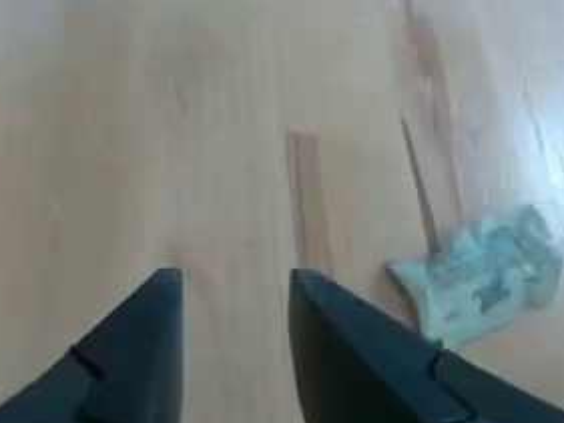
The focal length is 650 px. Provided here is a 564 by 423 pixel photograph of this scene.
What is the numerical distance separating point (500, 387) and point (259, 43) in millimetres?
167

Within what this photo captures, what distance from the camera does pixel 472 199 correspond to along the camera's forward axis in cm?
22.1

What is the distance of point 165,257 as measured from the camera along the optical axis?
17.1 cm

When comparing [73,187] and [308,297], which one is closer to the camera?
[308,297]

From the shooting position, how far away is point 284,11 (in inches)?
9.06

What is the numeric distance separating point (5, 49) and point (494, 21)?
0.189m

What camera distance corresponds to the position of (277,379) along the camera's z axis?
0.168m

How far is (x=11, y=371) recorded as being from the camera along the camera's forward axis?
0.469 ft

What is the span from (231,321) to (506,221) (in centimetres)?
9.4

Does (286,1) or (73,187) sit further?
(286,1)

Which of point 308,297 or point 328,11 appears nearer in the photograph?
point 308,297

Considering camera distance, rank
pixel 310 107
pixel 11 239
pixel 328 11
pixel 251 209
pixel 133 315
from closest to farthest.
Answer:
pixel 133 315, pixel 11 239, pixel 251 209, pixel 310 107, pixel 328 11

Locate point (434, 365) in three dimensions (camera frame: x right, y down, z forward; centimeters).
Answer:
(1.7, 1.7, 7.7)

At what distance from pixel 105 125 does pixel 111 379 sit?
12.6cm

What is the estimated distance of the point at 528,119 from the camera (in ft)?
0.823

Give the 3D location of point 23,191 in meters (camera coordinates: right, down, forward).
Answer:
(-0.067, -0.005, 0.163)

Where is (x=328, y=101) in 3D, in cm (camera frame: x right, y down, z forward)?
(1.4, -3.6, 21.8)

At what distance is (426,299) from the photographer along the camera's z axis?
0.188 m

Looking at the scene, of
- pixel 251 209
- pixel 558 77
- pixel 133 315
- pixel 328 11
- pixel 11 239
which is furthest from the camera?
pixel 558 77

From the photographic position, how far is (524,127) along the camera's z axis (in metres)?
0.248

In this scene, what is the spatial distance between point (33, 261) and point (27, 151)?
3.2cm

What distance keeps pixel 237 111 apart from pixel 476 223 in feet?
0.264

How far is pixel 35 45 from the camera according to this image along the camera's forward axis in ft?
0.606
